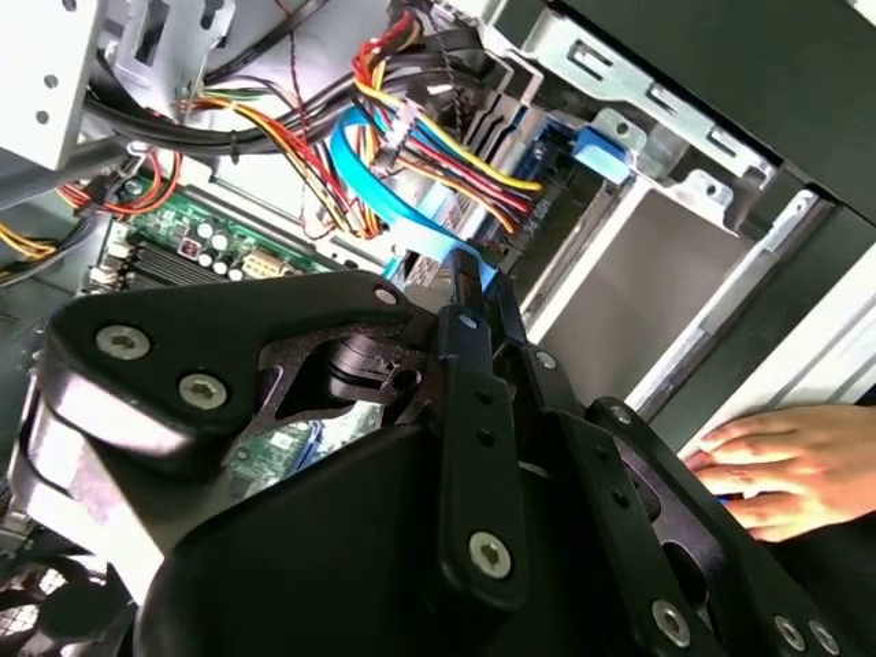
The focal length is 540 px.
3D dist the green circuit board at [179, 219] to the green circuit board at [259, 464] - 18.0 centimetres
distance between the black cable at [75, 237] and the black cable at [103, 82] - 13.9 centimetres
